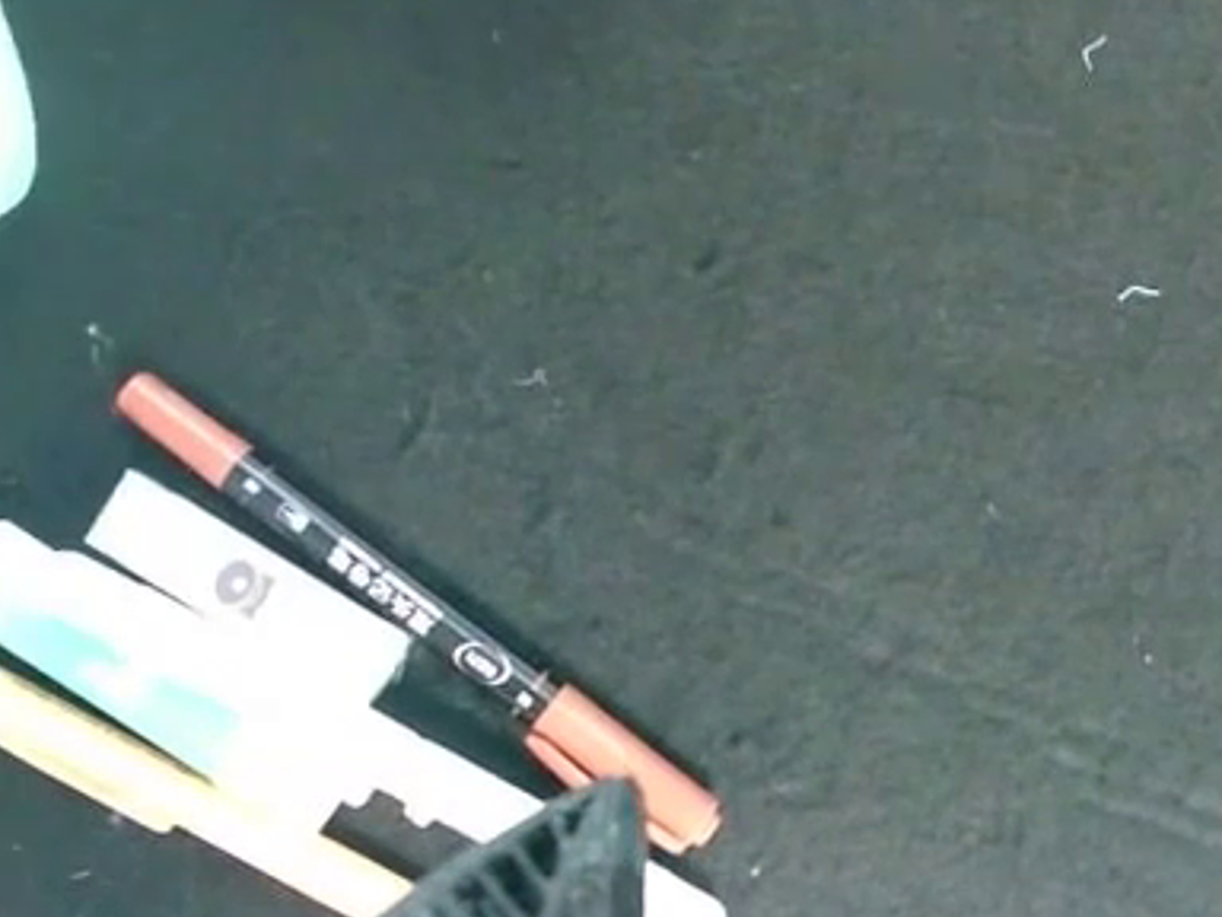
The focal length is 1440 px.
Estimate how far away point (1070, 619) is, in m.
0.31
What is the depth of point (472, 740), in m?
0.29
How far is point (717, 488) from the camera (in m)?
0.30
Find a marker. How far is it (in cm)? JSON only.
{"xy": [577, 740], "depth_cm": 29.0}
